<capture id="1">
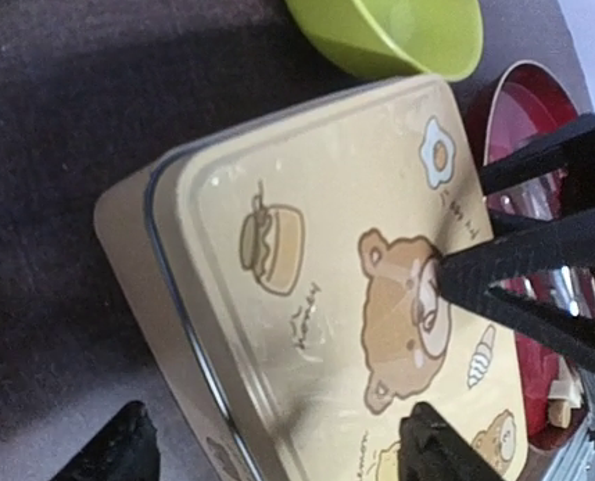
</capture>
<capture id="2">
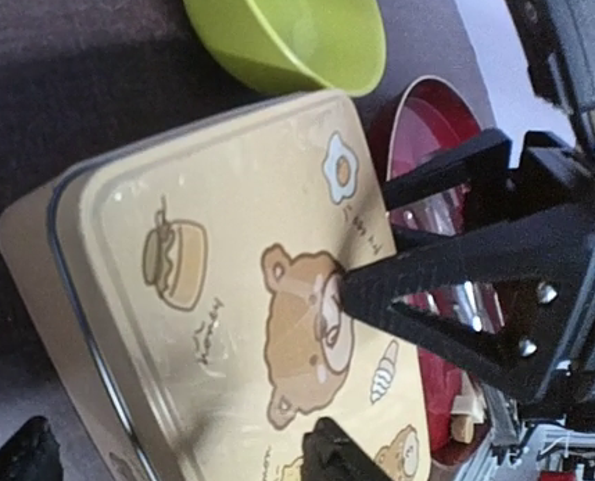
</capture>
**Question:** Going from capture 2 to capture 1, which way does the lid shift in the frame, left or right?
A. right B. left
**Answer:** A

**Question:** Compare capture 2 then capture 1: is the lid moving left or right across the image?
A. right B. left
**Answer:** A

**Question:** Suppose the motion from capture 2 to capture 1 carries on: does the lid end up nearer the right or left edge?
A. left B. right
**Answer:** B

